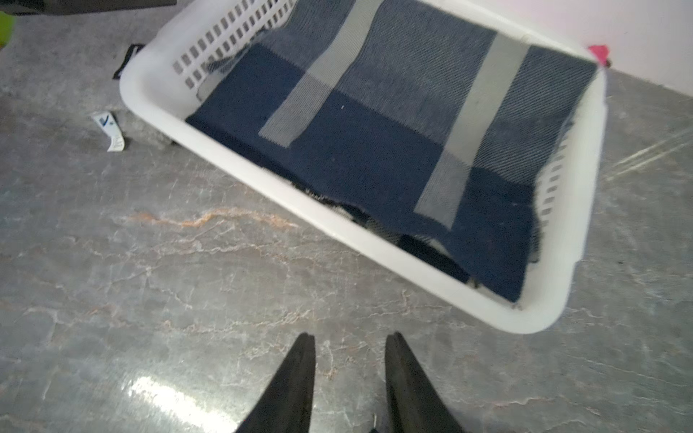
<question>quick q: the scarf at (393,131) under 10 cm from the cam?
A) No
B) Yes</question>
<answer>A) No</answer>
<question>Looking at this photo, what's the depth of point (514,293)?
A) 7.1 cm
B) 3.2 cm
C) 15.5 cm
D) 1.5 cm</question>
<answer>C) 15.5 cm</answer>
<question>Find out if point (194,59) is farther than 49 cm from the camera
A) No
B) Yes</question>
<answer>A) No</answer>
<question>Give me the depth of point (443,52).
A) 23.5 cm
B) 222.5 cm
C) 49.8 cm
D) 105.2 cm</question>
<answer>A) 23.5 cm</answer>
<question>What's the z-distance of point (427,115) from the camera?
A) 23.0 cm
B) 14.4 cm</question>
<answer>A) 23.0 cm</answer>
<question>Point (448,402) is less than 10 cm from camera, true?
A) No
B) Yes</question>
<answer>A) No</answer>
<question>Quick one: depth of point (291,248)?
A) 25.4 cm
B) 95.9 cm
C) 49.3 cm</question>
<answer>A) 25.4 cm</answer>
